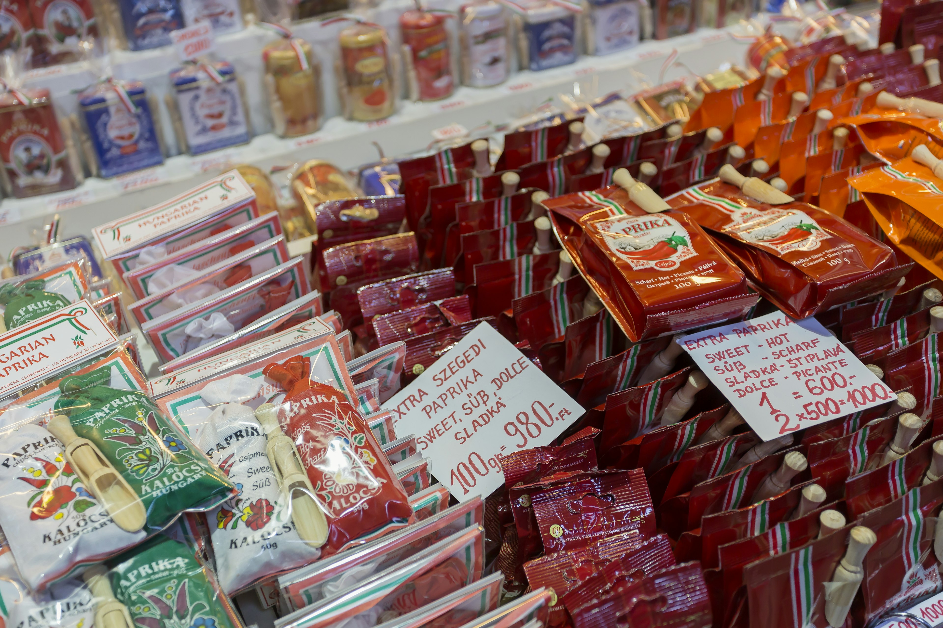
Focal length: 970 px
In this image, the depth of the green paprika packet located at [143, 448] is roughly 0.50 metres.
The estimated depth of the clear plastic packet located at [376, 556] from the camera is 0.50 metres.
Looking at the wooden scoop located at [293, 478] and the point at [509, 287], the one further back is the point at [509, 287].
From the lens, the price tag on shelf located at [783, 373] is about 0.61 metres away.
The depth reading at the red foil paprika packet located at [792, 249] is 0.62 metres.
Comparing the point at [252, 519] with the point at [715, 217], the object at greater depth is the point at [715, 217].
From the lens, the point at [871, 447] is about 0.60 metres away.
